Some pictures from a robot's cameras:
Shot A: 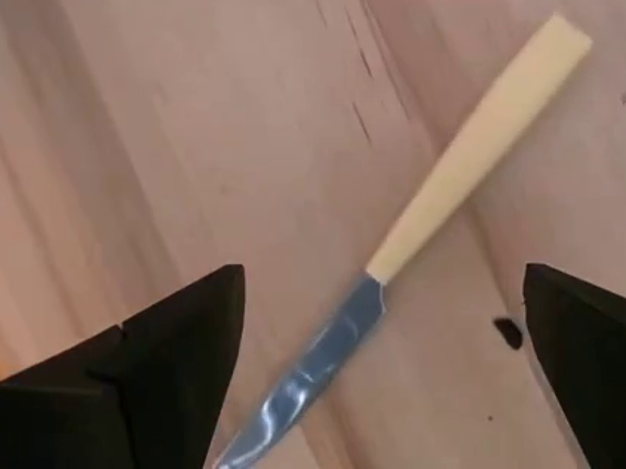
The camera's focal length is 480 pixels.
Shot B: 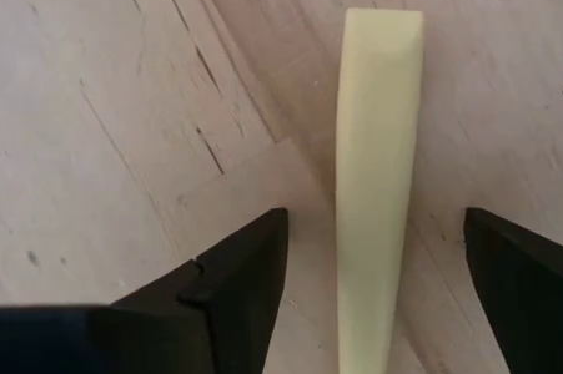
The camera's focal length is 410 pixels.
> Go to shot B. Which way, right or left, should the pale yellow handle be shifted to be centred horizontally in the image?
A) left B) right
A)
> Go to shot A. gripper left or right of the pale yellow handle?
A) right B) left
B)
